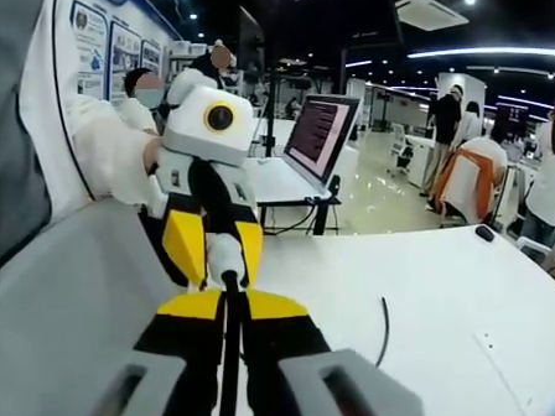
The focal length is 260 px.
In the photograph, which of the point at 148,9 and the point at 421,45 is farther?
the point at 421,45

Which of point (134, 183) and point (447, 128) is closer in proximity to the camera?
point (134, 183)

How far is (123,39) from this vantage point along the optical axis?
1.99m

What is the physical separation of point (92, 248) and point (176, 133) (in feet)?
0.63

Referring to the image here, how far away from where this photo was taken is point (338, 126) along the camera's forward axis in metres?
0.61

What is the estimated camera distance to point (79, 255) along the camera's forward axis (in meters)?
0.24

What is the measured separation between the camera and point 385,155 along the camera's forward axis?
4751 millimetres

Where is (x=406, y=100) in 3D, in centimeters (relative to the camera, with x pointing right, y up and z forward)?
(293.8, 220.1, 487.5)

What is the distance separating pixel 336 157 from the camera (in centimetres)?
60.0

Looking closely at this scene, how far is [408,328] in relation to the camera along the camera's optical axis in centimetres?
43.3

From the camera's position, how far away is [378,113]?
5077 mm

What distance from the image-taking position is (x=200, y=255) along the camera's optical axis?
144mm

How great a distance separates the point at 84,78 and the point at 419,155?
441.8 centimetres

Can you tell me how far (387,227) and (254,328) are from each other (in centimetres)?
271.1

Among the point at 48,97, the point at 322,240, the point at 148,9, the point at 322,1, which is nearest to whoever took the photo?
the point at 48,97

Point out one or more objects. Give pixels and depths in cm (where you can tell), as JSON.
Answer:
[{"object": "gland", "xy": [227, 259], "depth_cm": 14.1}, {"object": "cable", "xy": [228, 372]}]

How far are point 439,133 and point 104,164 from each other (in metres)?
3.34

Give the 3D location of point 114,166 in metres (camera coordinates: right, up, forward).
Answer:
(-0.197, 0.046, 0.269)
